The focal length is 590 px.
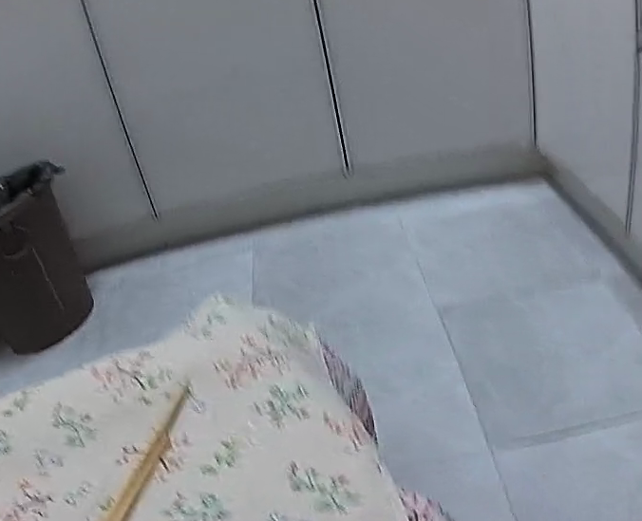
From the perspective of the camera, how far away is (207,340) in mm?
476

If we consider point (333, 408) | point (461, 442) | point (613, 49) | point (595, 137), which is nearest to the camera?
point (333, 408)

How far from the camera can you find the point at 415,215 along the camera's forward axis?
46.06 inches

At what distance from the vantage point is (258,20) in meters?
1.016

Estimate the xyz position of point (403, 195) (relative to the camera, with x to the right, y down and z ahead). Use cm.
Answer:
(17.2, -14.0, 123.6)

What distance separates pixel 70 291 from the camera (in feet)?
3.468

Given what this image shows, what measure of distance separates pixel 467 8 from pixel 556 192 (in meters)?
0.429

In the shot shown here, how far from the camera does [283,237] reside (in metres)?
1.190

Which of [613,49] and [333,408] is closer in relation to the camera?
[333,408]

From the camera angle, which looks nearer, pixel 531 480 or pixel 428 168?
pixel 531 480

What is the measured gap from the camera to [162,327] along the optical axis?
3.313 feet

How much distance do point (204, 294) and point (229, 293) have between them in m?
0.051

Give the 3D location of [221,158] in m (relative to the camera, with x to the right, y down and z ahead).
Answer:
(-0.195, -0.209, 1.151)

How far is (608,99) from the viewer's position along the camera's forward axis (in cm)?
82.7

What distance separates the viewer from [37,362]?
1011 mm

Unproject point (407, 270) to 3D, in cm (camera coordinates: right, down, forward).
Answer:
(15.0, 1.6, 101.3)

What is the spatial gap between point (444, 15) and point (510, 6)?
13.3 centimetres

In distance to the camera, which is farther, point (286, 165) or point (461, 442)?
point (286, 165)

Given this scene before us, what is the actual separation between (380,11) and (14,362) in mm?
959

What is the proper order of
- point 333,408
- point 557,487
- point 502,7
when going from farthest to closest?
point 502,7 > point 557,487 > point 333,408

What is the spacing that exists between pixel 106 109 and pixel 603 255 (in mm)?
958

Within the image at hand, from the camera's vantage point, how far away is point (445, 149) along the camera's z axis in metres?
1.186

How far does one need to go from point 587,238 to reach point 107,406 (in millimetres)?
898
